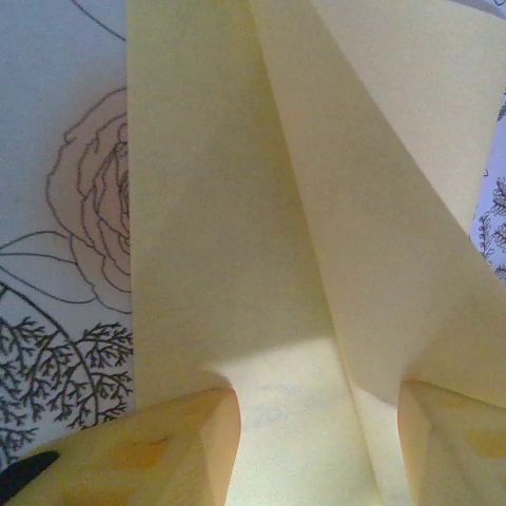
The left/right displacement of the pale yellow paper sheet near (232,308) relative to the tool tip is 0.7 inches left.
